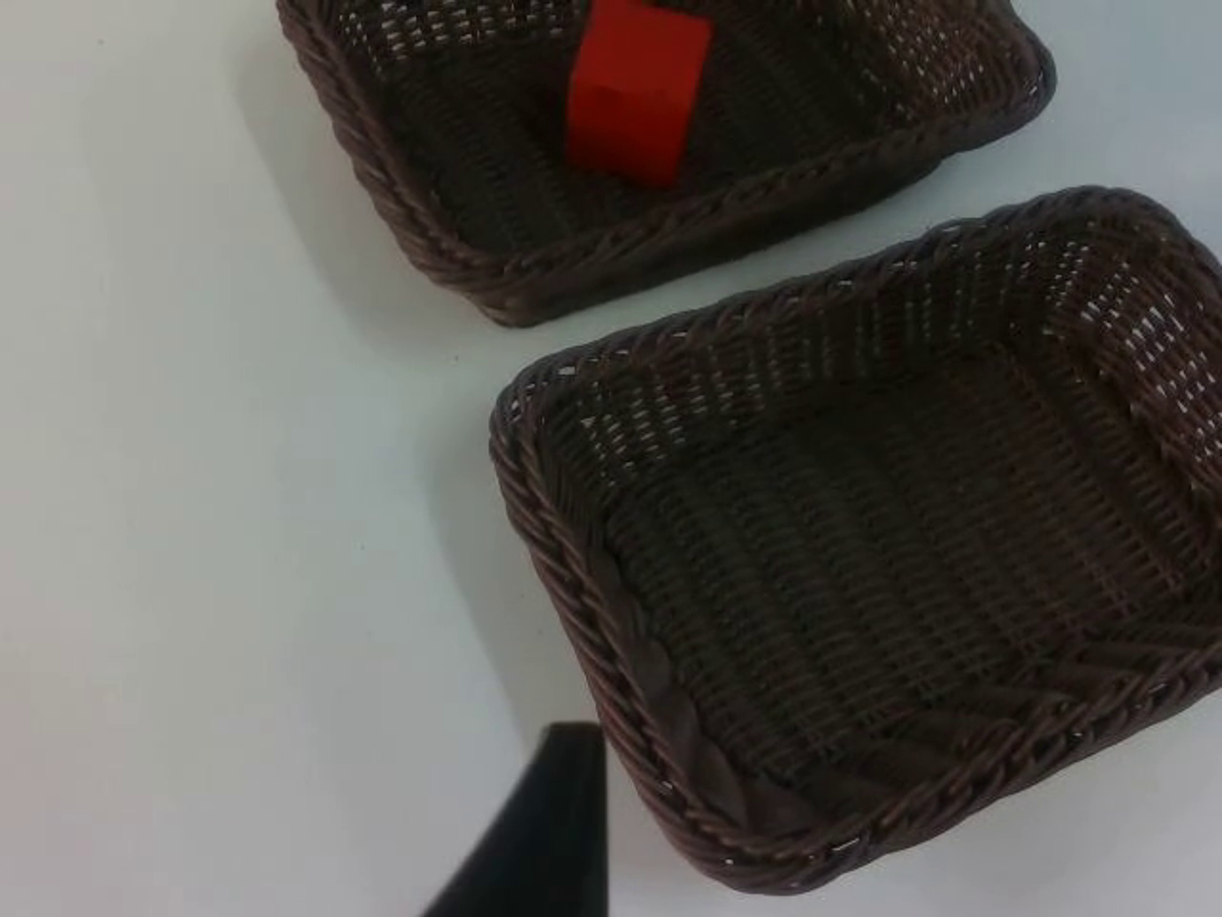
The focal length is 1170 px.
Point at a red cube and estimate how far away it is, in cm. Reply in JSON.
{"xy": [634, 86], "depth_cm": 46.7}
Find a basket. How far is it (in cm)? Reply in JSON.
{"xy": [867, 524], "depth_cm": 44.9}
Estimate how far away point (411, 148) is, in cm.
50.8
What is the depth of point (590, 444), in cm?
42.8
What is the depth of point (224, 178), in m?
0.51
